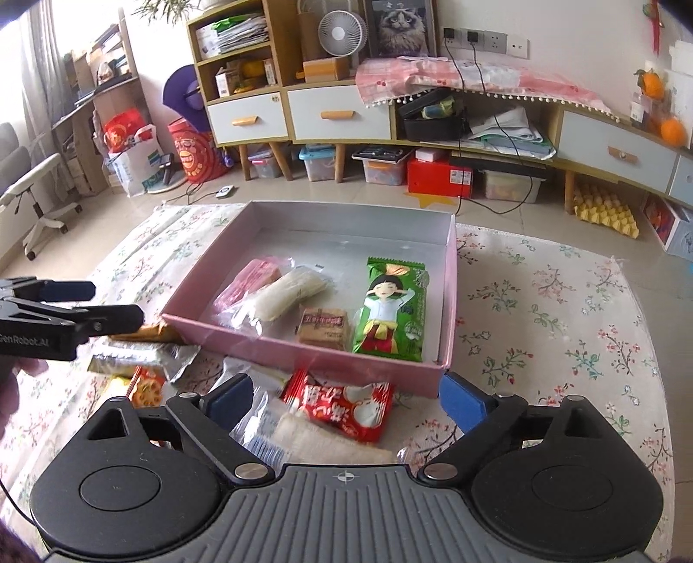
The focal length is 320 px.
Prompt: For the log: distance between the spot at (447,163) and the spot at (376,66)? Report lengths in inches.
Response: ~16.2 inches

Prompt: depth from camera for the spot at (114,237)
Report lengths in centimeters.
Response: Estimated at 125.2 centimeters.

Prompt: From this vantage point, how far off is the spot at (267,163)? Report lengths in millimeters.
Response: Around 1262 millimeters.

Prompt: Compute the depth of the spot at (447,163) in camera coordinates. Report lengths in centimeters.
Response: Looks like 98.0 centimeters.

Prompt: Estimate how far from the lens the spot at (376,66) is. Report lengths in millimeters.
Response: That's 863 millimeters.

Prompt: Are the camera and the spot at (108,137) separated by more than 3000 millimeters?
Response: no

